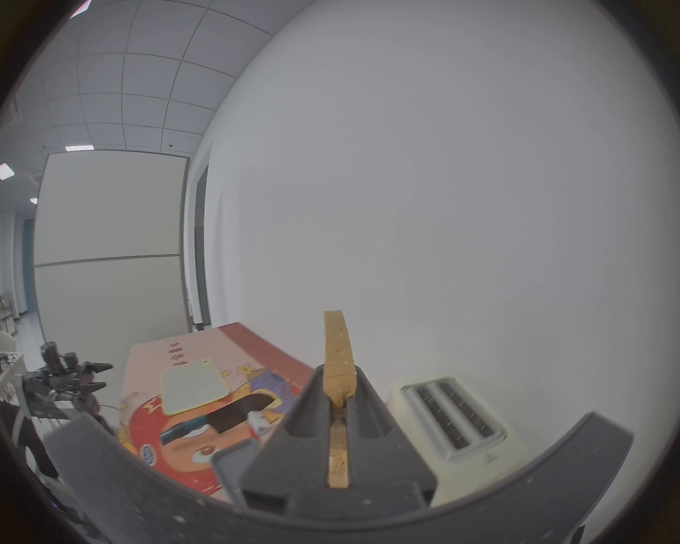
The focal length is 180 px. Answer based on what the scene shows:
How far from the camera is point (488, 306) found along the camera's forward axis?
0.230 meters

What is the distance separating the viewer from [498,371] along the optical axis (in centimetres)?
20.2
